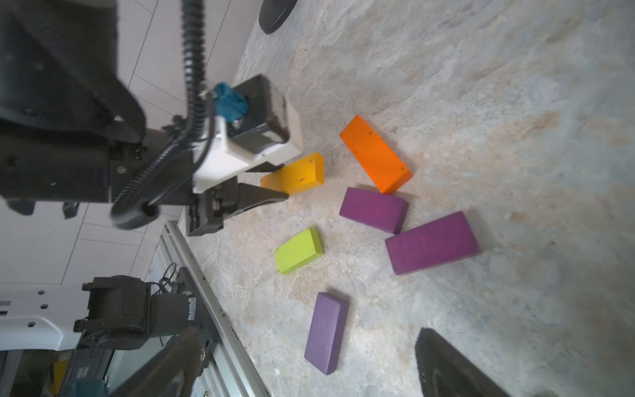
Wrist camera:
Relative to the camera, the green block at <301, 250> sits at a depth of 257 millimeters.
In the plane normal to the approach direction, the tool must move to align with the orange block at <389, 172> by 73 millimeters right and 25 millimeters up.
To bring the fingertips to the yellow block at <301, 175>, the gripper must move 9 millimeters left, 10 millimeters up and 171 millimeters forward.
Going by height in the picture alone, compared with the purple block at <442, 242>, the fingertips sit lower.
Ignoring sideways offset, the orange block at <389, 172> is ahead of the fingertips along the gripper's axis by 135 millimeters.
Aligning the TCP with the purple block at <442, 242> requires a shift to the right.
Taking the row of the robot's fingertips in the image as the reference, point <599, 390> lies below it.
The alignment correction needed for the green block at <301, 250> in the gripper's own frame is 9 millimeters left and 65 millimeters down.
